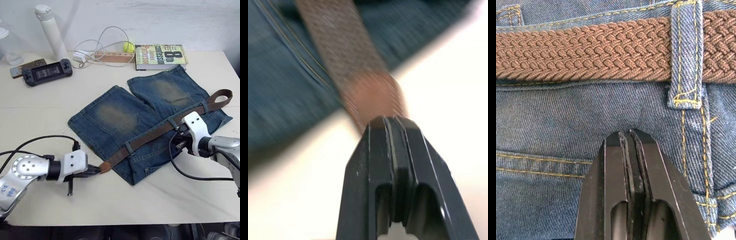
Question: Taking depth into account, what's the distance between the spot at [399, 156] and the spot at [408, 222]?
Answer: 1 inch

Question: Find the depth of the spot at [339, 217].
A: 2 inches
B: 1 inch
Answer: A

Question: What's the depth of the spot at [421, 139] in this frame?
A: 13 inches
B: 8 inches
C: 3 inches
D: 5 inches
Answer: C

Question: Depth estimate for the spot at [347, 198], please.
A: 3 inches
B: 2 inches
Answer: B

